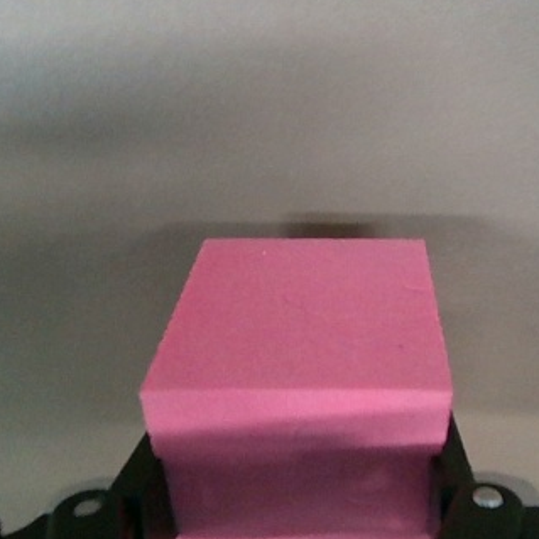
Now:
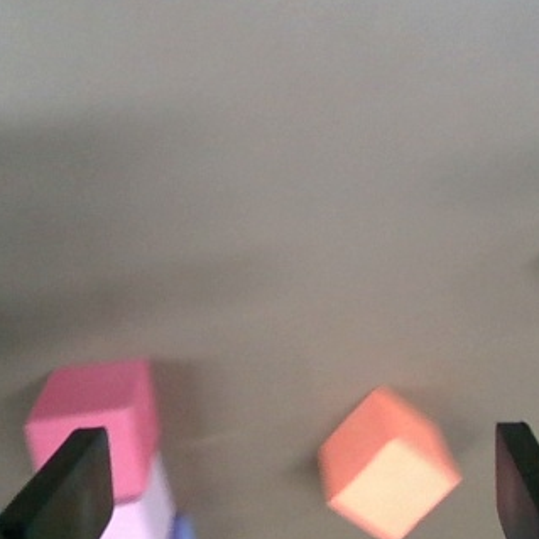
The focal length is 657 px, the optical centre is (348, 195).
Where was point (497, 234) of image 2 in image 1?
out of view
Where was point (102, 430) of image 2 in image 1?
on the gripper
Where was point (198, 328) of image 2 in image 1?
out of view
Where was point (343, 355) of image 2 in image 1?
out of view
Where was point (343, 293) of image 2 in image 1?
out of view
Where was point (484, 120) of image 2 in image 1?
out of view
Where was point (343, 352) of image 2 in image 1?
out of view
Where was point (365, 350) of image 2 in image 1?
out of view
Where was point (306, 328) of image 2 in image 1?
out of view
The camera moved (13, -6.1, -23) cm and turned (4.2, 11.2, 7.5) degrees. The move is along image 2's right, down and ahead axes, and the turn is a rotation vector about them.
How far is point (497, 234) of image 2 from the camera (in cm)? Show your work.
In image 1: out of view, so can't triangulate
Estimated depth ≈ 45.5 cm
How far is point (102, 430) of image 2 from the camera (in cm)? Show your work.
In image 1: it moves with the camera, so can't triangulate
Estimated depth ≈ 15.2 cm
